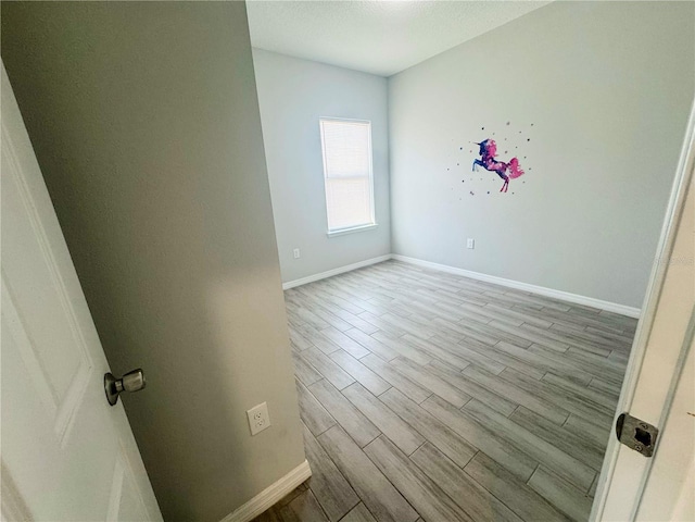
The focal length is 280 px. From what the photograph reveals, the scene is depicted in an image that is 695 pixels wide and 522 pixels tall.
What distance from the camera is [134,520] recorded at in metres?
0.57

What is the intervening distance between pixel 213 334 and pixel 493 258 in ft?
10.7

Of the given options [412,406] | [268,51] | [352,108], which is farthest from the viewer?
[352,108]

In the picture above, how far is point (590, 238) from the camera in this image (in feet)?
8.47

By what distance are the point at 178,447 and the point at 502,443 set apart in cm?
144

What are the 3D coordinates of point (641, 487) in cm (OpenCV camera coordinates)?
(45, 35, 44)

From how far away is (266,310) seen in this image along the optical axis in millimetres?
1028

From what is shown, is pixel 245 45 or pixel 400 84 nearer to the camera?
pixel 245 45

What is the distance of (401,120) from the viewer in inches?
153

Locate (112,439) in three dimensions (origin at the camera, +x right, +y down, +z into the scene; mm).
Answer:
(-469, 356, 562)

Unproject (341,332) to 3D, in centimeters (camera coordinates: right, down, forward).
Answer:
(-5, 64, 252)

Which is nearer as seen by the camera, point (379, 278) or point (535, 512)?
point (535, 512)

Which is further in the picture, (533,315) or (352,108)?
(352,108)

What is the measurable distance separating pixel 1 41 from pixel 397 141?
395 cm

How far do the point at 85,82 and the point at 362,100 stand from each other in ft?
11.9

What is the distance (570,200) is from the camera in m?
2.63

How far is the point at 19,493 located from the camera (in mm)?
255

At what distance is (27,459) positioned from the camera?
278 millimetres

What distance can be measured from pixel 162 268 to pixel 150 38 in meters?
0.59

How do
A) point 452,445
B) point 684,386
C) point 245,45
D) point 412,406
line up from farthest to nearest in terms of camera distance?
point 412,406 → point 452,445 → point 245,45 → point 684,386

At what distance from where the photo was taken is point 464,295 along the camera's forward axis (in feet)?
10.3

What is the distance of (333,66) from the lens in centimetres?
342

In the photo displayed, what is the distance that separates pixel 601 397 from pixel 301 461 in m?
1.72
